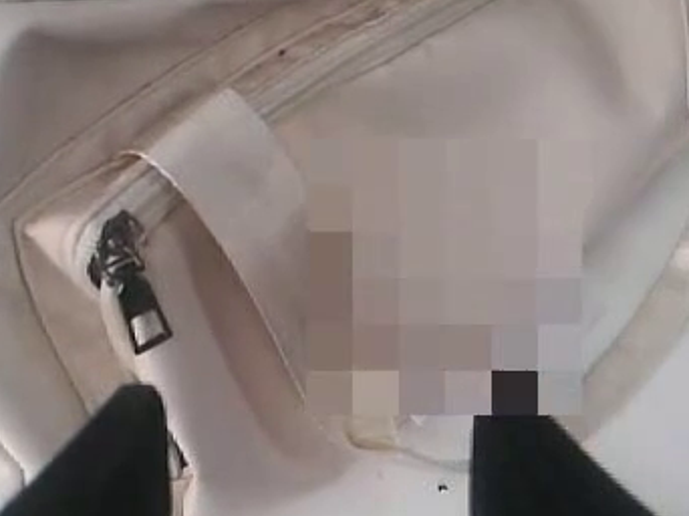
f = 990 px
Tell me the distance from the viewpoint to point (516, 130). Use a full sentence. From where the picture was taken, point (516, 130) is about 350 millimeters away.
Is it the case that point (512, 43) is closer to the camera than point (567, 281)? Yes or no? yes
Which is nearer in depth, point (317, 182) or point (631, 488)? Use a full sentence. The nearer to the camera, of point (317, 182) and point (631, 488), is point (317, 182).
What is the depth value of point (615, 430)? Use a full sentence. The depth of point (615, 430) is 394 millimeters.
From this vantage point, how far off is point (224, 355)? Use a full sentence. Point (224, 355) lies at roughly 268 millimeters from the camera.
